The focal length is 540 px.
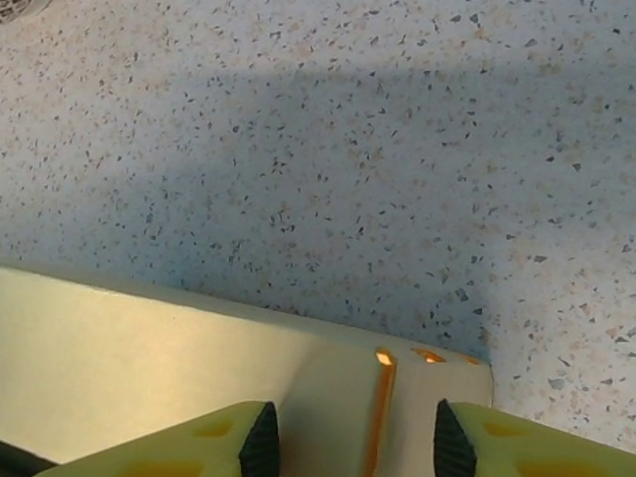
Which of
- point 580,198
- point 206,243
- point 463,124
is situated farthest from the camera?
point 206,243

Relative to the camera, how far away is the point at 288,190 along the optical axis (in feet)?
0.718

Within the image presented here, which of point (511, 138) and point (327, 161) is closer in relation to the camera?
point (511, 138)

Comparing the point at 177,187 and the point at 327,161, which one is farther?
the point at 177,187

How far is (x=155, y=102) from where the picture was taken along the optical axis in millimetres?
262

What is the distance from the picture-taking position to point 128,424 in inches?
4.33

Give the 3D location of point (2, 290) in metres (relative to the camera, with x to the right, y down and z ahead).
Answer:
(-0.075, 0.012, 0.131)

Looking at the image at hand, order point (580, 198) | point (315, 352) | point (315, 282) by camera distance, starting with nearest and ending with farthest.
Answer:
point (315, 352) < point (580, 198) < point (315, 282)

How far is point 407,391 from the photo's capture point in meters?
0.097

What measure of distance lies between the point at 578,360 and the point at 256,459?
0.121 metres

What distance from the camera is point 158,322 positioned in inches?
4.30

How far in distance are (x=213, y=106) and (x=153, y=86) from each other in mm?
42

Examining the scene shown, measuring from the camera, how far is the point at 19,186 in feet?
1.035

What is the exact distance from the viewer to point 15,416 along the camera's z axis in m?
0.124

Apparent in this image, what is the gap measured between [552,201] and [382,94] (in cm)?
7.4

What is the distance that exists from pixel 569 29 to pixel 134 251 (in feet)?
0.686

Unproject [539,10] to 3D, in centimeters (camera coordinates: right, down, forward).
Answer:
(7.4, -7.6, 17.2)

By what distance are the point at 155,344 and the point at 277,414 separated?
30 millimetres

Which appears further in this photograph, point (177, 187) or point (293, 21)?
point (177, 187)

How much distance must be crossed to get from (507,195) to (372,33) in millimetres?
83

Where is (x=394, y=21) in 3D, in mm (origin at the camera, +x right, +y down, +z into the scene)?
(29, -83, 200)

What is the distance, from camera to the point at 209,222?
239 millimetres

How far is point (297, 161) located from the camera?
218 millimetres
